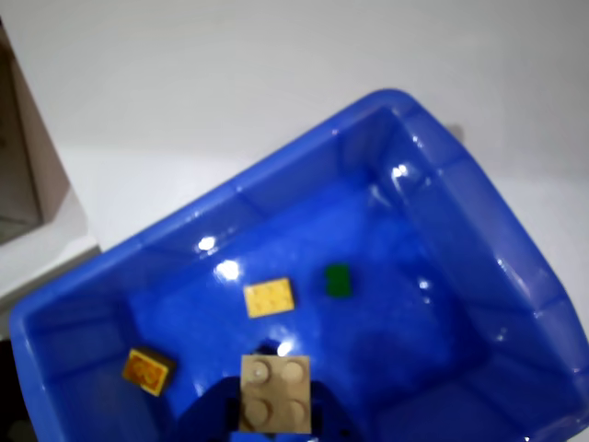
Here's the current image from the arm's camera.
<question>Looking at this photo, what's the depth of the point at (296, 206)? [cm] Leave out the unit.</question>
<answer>17.4</answer>
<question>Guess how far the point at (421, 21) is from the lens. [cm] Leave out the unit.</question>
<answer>18.0</answer>
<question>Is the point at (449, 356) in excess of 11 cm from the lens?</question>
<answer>Yes.</answer>
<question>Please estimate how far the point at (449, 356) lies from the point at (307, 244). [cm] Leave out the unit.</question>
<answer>8.9</answer>
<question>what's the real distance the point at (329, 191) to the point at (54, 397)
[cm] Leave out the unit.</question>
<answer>15.7</answer>
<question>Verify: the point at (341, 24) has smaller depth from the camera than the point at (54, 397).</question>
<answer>No.</answer>
